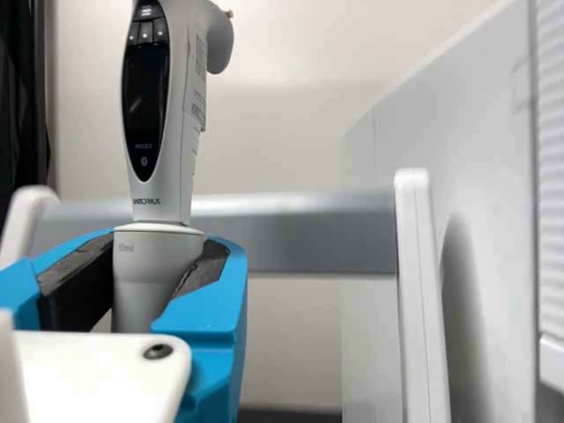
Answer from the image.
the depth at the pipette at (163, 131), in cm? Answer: 11.7 cm from the camera.
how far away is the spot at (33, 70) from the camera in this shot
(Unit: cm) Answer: It's 103.5 cm away.
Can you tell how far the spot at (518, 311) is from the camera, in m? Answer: It's about 0.186 m away.
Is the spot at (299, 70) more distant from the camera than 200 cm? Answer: Nope
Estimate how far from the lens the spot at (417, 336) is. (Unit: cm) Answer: I'd estimate 19.8 cm.
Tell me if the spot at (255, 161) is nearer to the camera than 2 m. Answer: Yep
